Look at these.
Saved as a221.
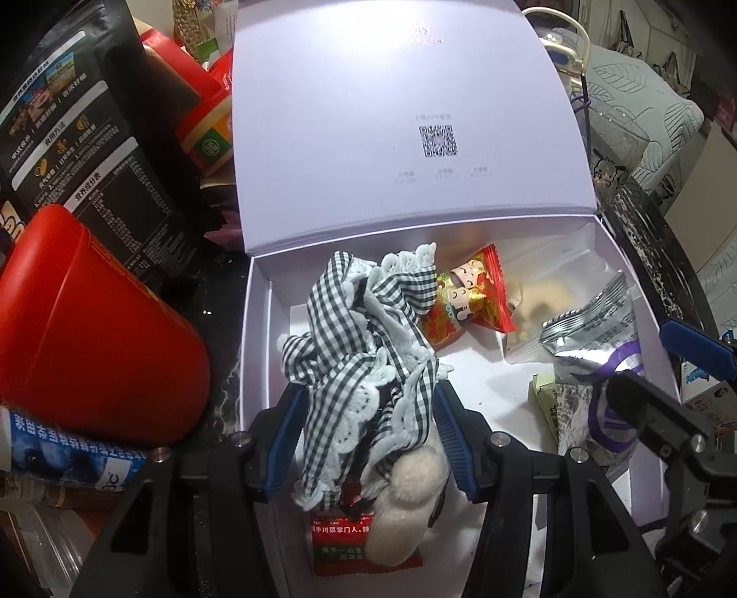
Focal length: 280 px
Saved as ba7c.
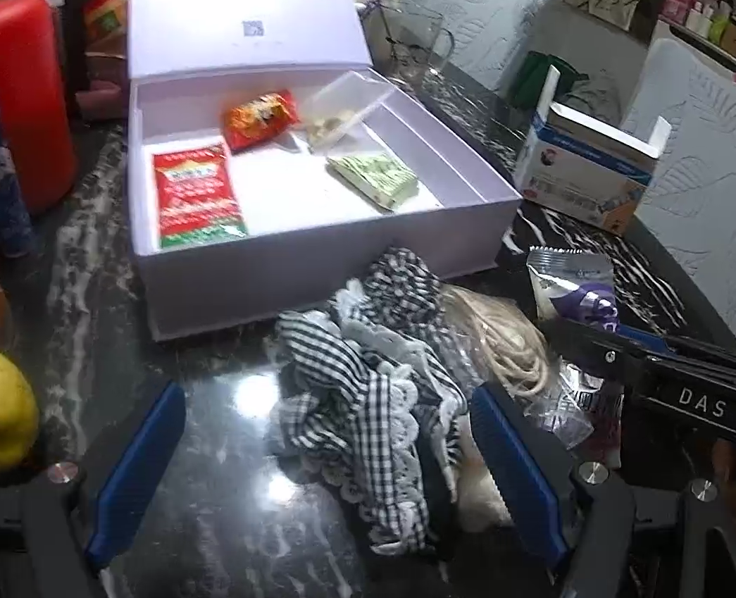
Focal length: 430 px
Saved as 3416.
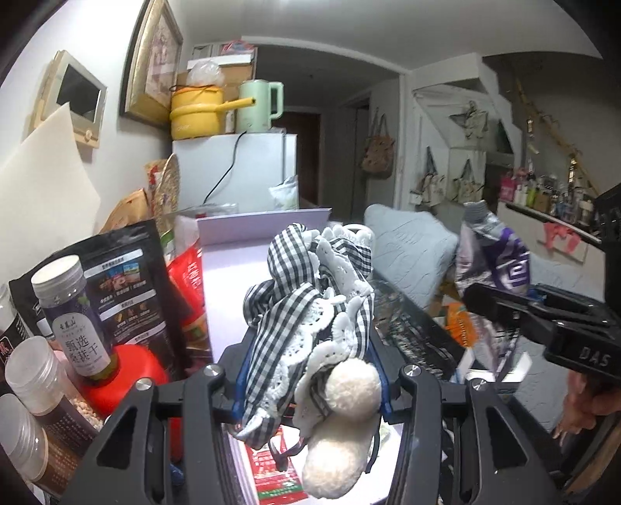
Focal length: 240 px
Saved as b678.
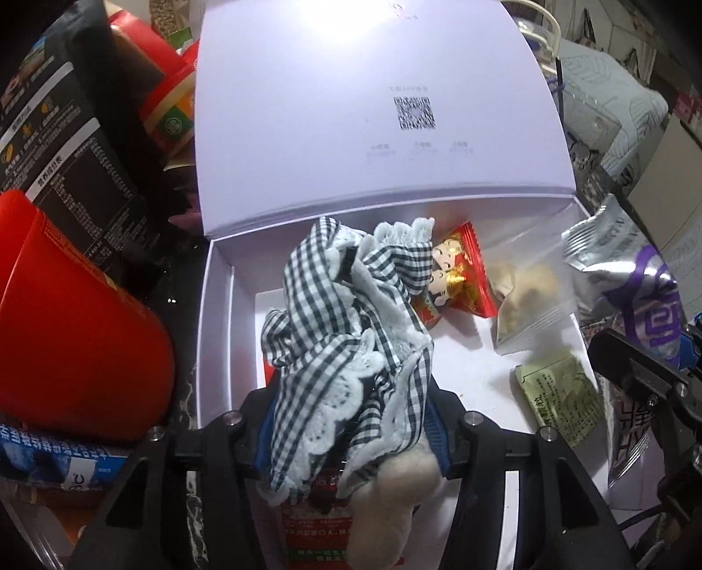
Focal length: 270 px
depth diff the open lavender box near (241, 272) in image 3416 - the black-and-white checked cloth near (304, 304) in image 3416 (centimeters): 28.2
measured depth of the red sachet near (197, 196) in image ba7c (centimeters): 26.4
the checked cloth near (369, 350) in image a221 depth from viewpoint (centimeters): 9.1
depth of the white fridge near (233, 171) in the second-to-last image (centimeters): 85.8
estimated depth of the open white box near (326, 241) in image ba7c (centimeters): 20.4
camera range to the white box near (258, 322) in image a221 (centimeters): 13.6
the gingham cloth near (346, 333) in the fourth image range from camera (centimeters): 7.7
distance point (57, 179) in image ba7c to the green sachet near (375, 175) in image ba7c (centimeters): 24.0
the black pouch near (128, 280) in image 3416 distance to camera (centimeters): 23.1
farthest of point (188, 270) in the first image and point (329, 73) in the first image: point (188, 270) in the first image
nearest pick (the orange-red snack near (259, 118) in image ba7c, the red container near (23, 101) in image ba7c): red container
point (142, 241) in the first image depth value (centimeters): 14.2
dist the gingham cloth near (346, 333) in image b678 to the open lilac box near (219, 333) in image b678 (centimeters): 6.7
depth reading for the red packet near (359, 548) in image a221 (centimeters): 10.6
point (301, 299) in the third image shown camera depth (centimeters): 8.6
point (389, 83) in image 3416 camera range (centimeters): 165.4
